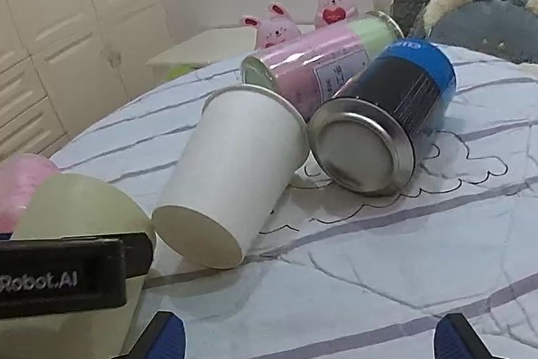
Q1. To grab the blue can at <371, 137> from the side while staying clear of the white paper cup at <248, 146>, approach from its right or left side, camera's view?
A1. right

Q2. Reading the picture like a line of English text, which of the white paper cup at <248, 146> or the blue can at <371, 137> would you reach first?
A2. the white paper cup

